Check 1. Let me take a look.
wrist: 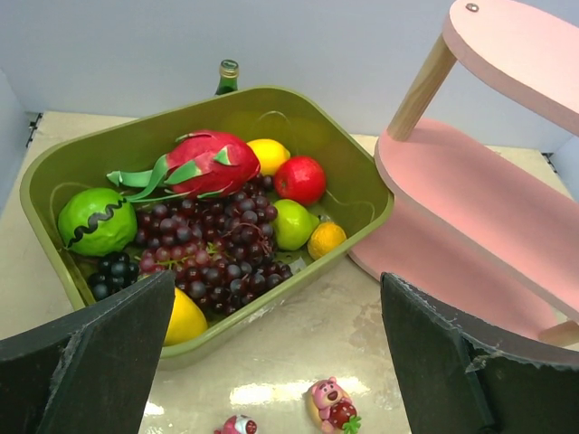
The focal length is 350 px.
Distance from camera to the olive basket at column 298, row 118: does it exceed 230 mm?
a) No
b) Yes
b
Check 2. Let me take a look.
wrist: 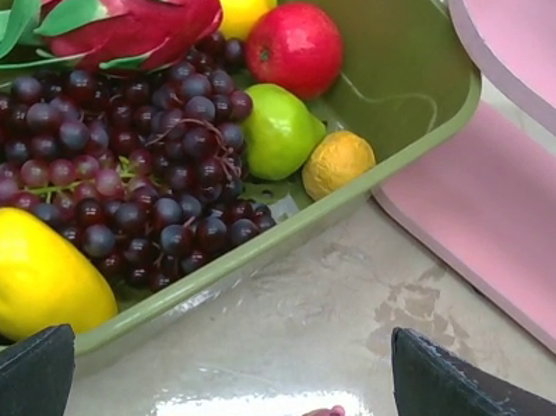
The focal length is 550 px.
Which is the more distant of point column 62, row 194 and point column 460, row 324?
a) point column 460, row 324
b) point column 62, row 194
a
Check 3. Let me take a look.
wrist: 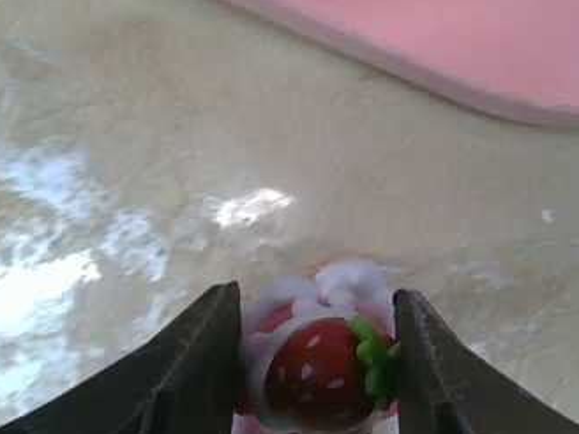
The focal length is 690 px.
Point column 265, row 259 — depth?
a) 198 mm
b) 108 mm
a
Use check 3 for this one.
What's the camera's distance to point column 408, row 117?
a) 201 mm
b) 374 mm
a
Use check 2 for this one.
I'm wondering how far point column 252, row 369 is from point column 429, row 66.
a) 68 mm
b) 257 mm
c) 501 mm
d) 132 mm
b
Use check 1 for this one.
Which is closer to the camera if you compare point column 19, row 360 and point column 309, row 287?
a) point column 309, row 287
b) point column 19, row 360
b
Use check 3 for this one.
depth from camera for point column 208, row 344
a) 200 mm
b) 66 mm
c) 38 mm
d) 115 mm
d
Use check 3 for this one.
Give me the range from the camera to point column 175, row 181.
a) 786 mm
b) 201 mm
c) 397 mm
b
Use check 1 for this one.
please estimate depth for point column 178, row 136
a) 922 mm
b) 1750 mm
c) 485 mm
c
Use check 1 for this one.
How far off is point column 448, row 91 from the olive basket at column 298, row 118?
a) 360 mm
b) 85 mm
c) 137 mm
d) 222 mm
a
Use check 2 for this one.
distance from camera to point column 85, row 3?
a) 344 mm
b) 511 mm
a
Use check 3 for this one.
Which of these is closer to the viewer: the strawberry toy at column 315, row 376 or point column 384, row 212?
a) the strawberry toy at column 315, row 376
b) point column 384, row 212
a
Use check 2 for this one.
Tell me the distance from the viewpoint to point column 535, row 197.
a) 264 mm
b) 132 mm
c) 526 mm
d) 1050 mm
c
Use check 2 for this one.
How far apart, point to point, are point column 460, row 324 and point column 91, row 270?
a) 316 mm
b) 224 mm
a
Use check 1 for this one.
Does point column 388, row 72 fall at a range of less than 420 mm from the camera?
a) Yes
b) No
b
